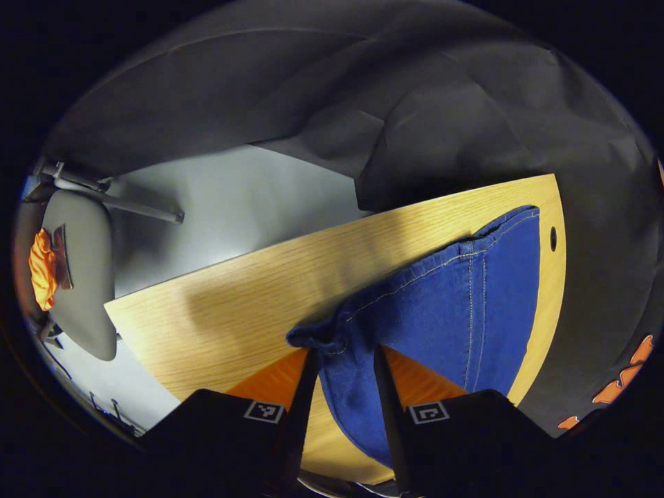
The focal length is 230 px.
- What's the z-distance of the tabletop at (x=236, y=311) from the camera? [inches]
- approximately 5.1 in
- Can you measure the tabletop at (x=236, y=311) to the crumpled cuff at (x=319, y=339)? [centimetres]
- approximately 5.8 cm
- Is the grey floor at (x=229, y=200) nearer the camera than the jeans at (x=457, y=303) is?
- no
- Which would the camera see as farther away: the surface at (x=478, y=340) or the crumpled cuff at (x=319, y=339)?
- the surface at (x=478, y=340)
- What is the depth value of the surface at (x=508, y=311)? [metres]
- approximately 0.226 m
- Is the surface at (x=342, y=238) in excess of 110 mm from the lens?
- yes
